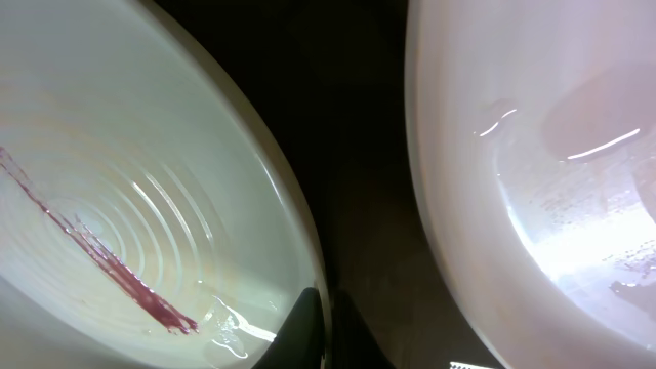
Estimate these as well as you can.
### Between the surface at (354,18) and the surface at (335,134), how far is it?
2.6 centimeters

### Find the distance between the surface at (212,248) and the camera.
10.8 centimeters

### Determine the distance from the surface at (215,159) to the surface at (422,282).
6.8 centimeters

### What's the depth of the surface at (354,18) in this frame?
6.7 centimeters

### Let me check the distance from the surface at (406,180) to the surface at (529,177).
2.7 centimeters

